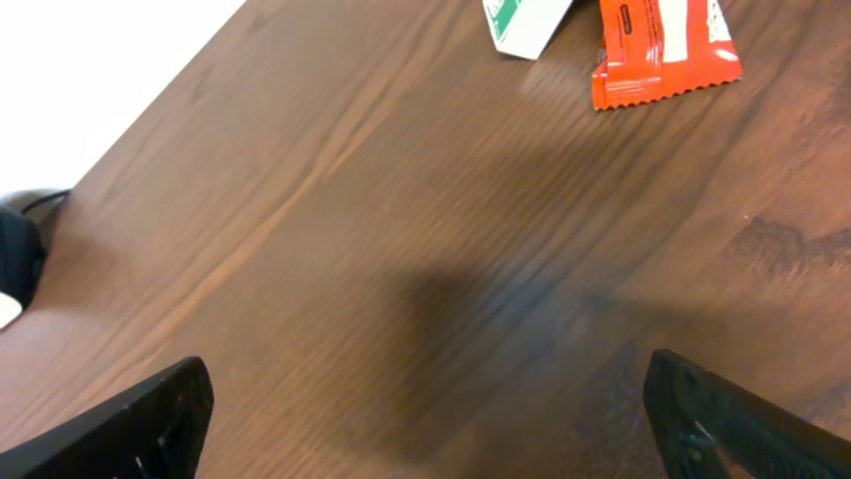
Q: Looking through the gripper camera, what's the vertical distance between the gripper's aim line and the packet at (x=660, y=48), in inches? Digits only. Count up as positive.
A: 2.7
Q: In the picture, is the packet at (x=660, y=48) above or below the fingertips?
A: above
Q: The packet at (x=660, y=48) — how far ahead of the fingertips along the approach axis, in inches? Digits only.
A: 4.3
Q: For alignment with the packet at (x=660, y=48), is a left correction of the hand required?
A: no
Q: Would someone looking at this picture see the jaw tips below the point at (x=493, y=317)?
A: yes
